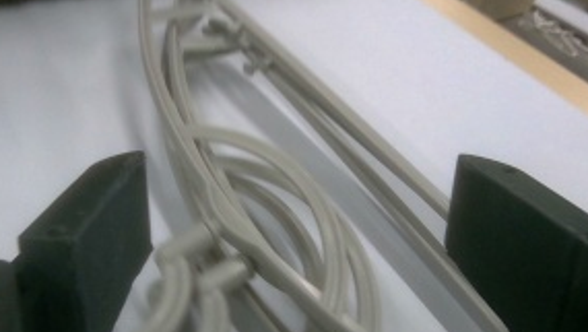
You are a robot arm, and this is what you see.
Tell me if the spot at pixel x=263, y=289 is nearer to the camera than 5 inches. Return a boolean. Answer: false
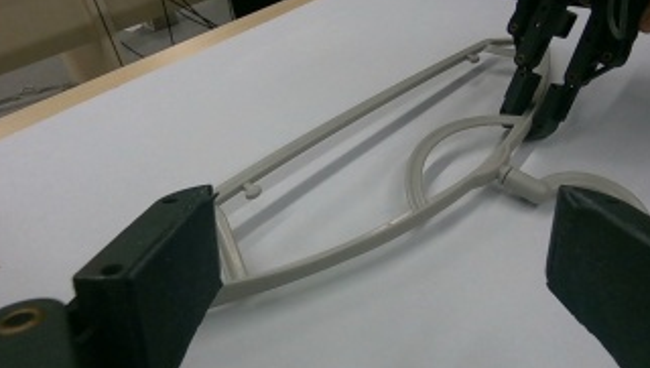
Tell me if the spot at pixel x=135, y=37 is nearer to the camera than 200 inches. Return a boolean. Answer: true
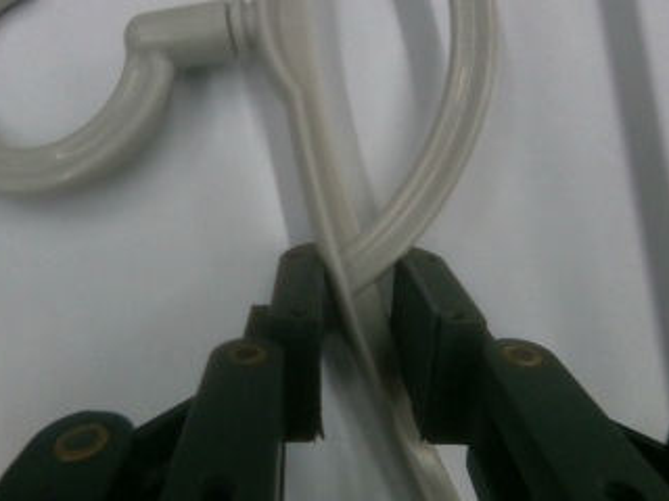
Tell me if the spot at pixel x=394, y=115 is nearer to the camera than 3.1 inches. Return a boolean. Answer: false
